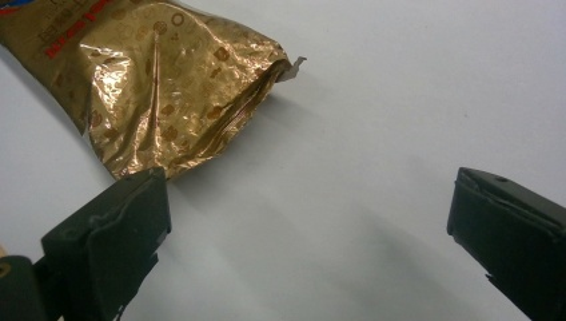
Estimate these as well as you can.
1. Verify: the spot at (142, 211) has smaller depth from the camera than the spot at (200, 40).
Yes.
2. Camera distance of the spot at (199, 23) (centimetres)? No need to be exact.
Approx. 12 cm.
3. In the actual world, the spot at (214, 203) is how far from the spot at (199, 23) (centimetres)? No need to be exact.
Approx. 8 cm.
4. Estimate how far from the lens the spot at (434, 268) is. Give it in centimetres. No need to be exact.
Approx. 12 cm.
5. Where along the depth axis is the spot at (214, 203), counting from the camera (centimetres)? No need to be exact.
Approx. 13 cm.
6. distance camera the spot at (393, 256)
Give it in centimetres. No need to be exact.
Approx. 12 cm.
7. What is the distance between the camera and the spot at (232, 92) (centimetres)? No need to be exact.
Approx. 12 cm.
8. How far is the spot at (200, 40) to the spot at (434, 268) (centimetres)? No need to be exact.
Approx. 13 cm.
